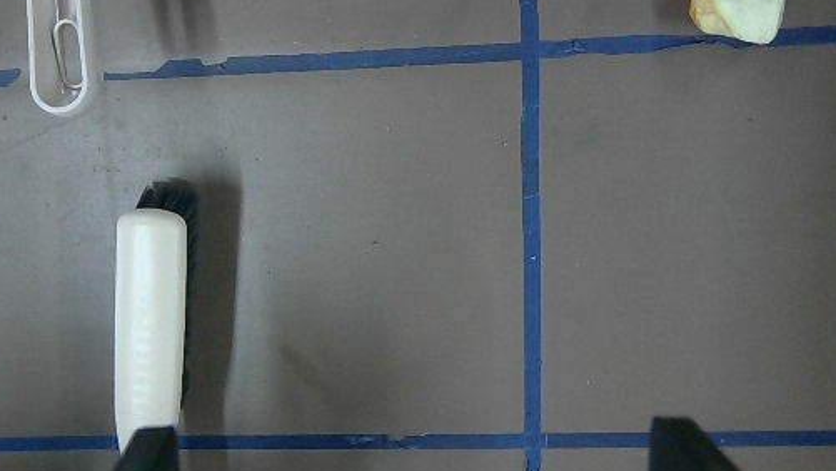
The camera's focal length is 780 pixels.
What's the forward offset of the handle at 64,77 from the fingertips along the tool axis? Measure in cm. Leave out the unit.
23.4

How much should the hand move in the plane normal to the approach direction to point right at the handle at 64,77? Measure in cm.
left 15.5 and up 7.3

